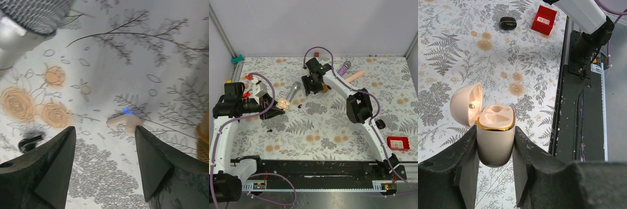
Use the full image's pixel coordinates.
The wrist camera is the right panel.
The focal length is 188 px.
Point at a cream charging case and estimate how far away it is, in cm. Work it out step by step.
Pixel: (496, 143)
Endpoints: (465, 85), (510, 156)
Size in pixels = √((510 - 465)² + (156 - 85)²) = 84 px
Physical size ≈ 5.2 cm
Distance from the camera = focal length × physical size / size in pixels = 188 × 5.2 / 84 = 11.6 cm
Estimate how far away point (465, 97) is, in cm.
10.9
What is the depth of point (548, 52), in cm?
58.8
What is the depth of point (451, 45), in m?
0.53
